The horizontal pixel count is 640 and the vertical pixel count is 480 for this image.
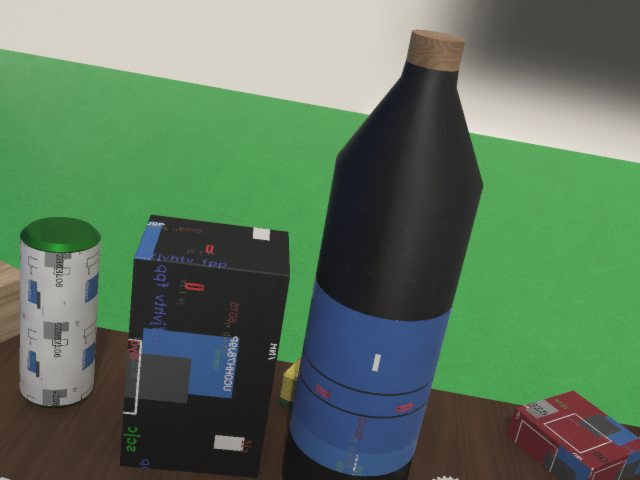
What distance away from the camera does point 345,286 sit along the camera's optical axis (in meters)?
0.448

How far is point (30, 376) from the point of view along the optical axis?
553 mm

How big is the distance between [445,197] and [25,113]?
12.235ft

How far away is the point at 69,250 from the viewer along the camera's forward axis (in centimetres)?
51.4

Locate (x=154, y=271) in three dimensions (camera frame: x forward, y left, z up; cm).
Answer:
(46.3, 10.0, -1.9)

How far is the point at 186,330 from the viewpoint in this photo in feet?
1.578

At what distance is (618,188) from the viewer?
166.42 inches

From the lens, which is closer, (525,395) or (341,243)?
(341,243)

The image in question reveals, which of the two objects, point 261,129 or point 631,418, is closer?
point 631,418

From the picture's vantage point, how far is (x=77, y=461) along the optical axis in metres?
0.520

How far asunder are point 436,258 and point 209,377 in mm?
169

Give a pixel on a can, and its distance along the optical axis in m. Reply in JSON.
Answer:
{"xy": [58, 310], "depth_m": 0.529}

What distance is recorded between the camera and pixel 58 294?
524 mm

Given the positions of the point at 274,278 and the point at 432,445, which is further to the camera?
the point at 432,445

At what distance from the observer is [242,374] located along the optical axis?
1.629 feet

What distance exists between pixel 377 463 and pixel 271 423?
124 mm

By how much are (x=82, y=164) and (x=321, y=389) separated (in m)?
2.993

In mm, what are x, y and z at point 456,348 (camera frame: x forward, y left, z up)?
(2352, -417, -331)
